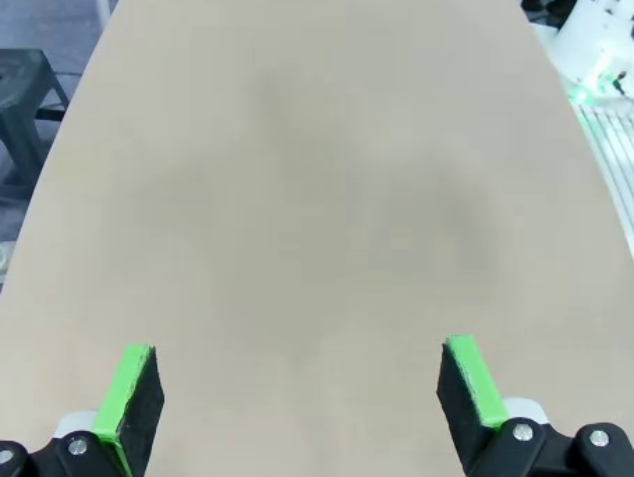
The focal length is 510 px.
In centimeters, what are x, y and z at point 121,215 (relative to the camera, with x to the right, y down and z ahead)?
(-17.2, -1.9, 42.4)

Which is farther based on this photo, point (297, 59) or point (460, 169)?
point (297, 59)

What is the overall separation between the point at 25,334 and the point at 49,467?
1.062 ft

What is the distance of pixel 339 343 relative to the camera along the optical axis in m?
0.385

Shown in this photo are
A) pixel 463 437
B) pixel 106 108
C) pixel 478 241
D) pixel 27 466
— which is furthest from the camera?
pixel 106 108

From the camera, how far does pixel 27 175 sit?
1.270 metres

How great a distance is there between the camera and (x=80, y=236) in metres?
0.408

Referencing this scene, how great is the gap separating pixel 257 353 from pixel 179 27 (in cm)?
42.4

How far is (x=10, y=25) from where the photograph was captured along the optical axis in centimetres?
192.7

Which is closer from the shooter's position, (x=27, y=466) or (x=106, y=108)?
(x=27, y=466)

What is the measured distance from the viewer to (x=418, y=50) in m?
0.598

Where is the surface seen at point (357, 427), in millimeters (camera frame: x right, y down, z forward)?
(30, 137, 351)

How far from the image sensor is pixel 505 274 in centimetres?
43.4

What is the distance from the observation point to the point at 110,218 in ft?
1.383

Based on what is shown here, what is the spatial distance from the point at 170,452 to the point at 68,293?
15.5 centimetres

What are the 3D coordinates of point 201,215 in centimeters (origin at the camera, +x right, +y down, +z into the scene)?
(-10.1, -2.0, 43.3)

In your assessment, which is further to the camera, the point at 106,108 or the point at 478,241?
the point at 106,108

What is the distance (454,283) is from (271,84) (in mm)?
288

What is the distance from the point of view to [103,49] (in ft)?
1.790

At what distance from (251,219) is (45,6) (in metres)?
2.301

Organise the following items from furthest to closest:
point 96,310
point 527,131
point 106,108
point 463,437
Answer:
point 527,131, point 106,108, point 96,310, point 463,437

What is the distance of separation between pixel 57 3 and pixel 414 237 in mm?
2371

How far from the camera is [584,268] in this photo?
0.446 m
